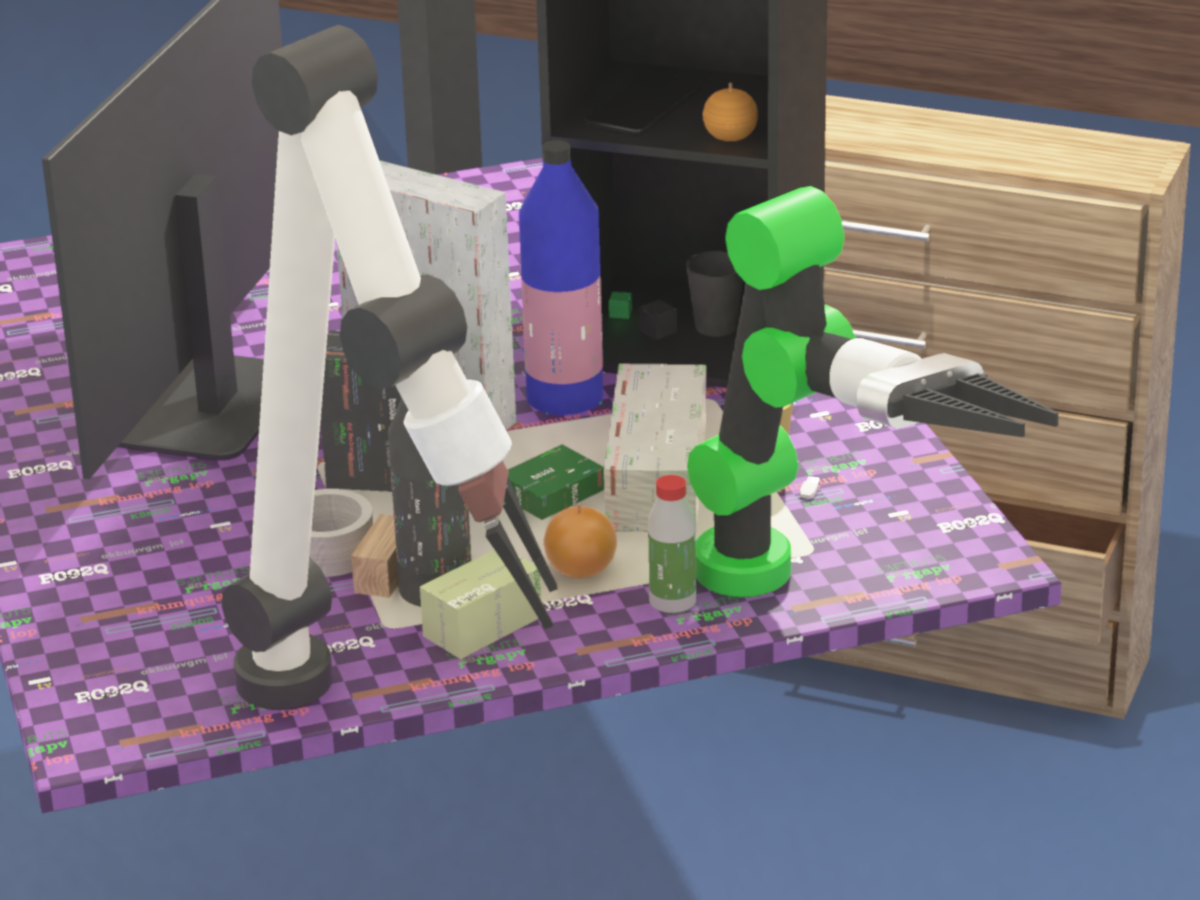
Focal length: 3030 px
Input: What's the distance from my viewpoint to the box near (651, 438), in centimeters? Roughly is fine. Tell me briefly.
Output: Around 320 centimeters.
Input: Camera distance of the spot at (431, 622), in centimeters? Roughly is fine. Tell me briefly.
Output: 301 centimeters from the camera.
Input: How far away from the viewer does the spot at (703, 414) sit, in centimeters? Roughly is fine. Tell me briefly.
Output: Roughly 332 centimeters.
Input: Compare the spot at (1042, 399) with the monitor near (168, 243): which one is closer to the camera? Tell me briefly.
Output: It looks like the monitor near (168, 243) is nearer.
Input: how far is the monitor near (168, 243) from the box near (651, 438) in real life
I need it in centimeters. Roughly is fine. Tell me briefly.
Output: It comes to 57 centimeters.
